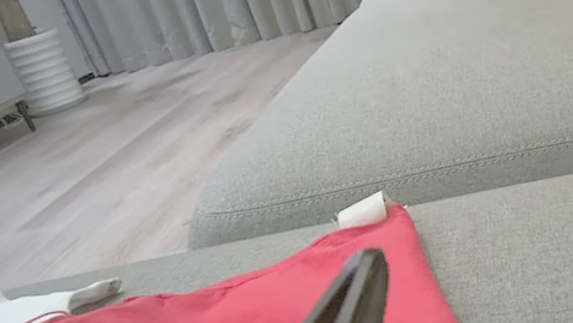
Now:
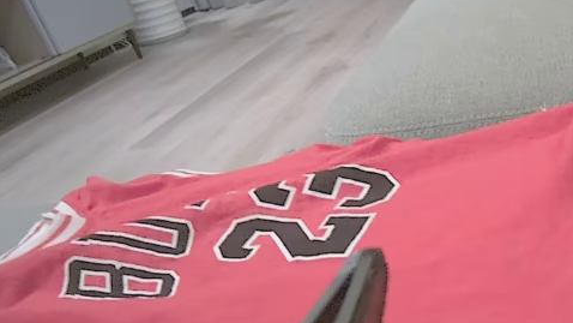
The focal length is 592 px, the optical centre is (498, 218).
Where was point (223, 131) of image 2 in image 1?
[120, 204]
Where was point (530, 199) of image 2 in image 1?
hidden
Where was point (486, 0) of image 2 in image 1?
[371, 59]
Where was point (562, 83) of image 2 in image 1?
[441, 142]
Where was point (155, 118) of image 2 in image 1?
[46, 194]
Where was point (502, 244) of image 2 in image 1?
out of view
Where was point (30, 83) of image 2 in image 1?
out of view
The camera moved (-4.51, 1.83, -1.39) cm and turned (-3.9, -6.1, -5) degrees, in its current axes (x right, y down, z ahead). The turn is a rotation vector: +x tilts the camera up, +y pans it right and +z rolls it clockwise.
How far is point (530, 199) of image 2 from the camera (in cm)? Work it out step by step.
Same point in image 1: hidden, so can't triangulate
Depth ≈ 28.3 cm
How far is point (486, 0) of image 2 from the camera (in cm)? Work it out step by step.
Same point in image 1: (371, 59)
Lens distortion: small
Without the rotation = (371, 59) rotated by (3.9, 6.1, 5) degrees = (450, 10)
Parallax in x = 450 - 486 = -36 px
Pixels from centre = 450 - 498 = -48 px
Depth = (focal length · move right - pixels from centre · move ahead) / parallax = (592 · (-4.51) - (-48) · (-1.39)) / (-36) = (-2669.92 - 66.72) / (-36) = -2736.64 / (-36) = 76.0 cm
